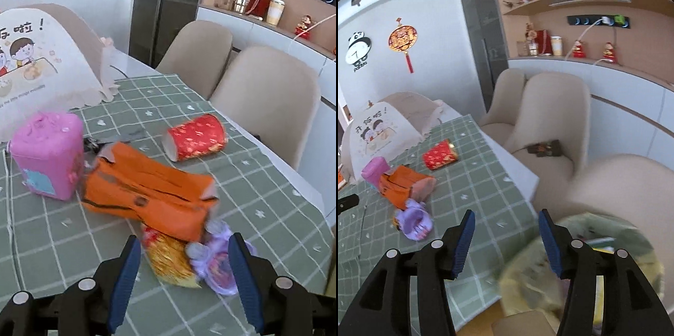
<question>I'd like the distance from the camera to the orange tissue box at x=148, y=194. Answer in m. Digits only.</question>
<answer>0.229</answer>
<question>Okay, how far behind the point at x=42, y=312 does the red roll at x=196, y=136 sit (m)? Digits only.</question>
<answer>0.277</answer>
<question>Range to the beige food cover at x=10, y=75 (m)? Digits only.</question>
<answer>0.347</answer>
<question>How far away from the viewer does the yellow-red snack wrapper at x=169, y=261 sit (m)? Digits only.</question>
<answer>0.216</answer>
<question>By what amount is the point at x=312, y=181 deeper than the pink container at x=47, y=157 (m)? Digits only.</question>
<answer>0.764</answer>
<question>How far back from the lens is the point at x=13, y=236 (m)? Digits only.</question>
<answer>0.234</answer>
